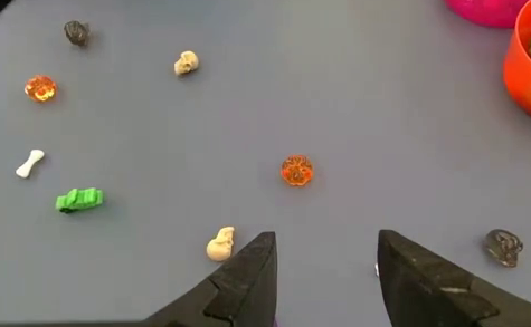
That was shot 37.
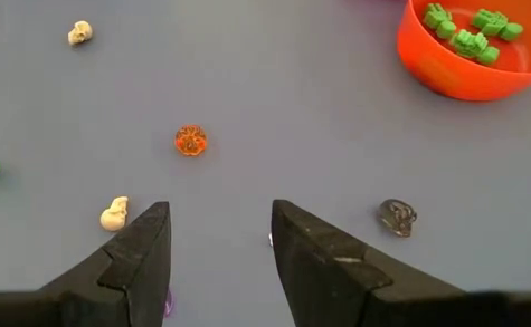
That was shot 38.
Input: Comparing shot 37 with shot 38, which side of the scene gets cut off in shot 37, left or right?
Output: right
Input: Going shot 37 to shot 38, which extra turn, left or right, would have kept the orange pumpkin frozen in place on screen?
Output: left
